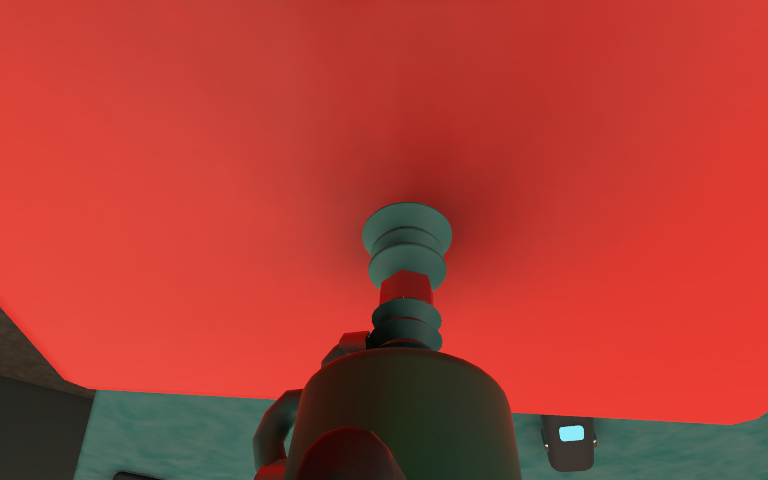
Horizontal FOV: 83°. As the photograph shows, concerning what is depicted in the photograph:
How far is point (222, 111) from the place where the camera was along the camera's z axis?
0.10 m

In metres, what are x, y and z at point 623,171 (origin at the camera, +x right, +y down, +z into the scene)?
(0.058, -0.016, 0.104)

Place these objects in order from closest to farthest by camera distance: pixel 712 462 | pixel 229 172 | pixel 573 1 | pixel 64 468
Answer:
pixel 573 1
pixel 229 172
pixel 712 462
pixel 64 468

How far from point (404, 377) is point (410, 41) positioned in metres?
0.06

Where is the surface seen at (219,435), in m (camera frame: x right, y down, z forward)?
(-0.242, 0.287, 0.634)

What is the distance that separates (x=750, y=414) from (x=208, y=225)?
0.23m

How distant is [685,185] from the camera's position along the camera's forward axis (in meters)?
0.11

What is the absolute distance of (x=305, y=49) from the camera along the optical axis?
8.6 centimetres

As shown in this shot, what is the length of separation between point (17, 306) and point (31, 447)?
8.583ft

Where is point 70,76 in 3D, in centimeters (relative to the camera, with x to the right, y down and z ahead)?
(-6.6, -3.5, 9.1)

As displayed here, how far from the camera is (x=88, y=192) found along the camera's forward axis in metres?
0.11

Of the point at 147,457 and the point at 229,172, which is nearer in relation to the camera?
the point at 229,172

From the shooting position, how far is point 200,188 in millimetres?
111

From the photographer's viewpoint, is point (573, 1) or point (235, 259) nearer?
point (573, 1)

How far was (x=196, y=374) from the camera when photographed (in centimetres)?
17.5

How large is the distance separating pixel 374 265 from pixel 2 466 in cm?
271.1

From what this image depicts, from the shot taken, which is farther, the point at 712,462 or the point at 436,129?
the point at 712,462

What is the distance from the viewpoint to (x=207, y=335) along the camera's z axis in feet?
0.51

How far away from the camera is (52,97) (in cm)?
9.5

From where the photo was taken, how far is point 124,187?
111 mm

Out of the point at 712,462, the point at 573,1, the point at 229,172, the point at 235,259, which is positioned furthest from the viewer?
the point at 712,462

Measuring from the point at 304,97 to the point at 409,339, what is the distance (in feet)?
0.18

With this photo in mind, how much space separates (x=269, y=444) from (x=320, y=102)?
70mm
